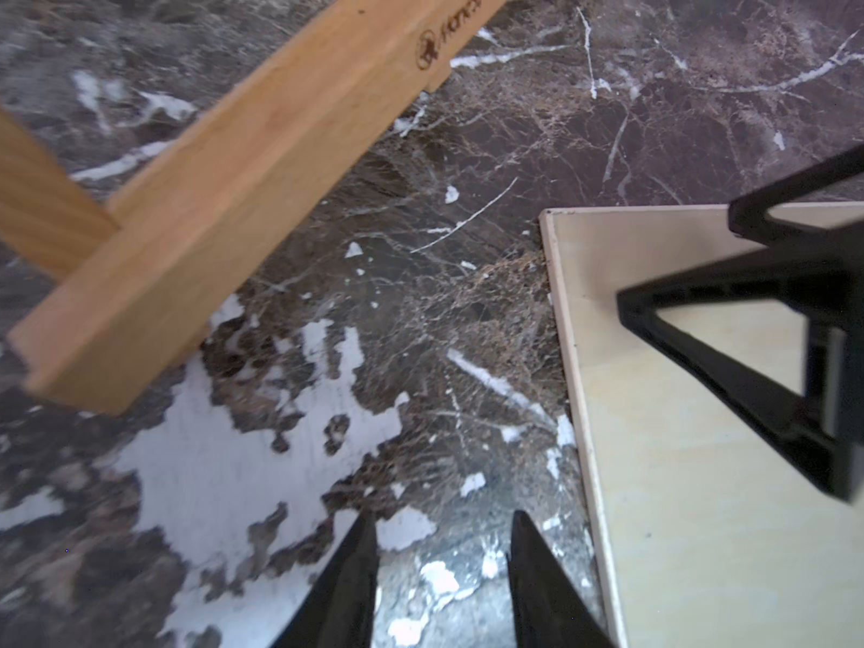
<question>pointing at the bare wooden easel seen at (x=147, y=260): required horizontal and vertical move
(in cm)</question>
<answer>left 7.4, up 6.0</answer>
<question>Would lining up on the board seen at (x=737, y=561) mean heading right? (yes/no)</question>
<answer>yes</answer>
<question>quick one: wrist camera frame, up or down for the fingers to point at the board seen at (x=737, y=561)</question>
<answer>down</answer>
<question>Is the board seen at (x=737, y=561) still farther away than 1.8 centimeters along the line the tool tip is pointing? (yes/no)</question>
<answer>yes</answer>
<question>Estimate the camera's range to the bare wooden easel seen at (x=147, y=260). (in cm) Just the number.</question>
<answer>9.1</answer>
